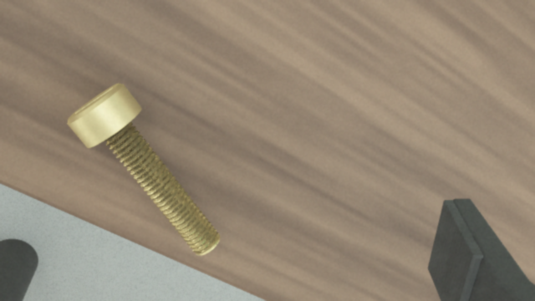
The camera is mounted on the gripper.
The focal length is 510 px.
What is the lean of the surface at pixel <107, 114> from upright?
75°
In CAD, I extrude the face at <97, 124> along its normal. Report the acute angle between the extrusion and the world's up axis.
9°
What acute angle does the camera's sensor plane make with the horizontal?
20°
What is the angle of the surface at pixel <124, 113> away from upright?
52°
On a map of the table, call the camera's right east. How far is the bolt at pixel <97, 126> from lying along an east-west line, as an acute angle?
57°
